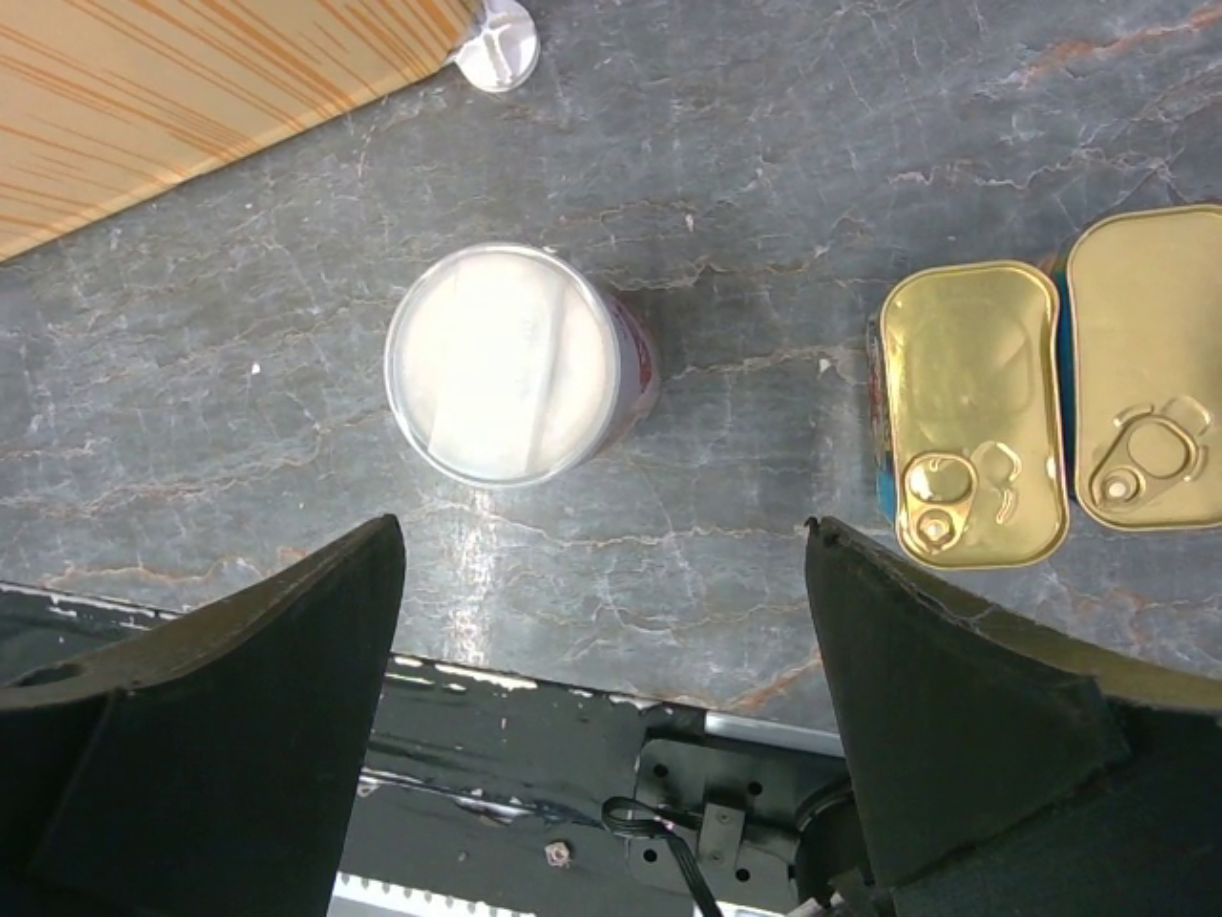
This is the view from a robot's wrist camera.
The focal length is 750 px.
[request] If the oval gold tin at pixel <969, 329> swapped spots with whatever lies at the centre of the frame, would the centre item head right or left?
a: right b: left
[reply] a
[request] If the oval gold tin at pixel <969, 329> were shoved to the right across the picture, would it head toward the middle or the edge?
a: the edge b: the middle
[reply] a
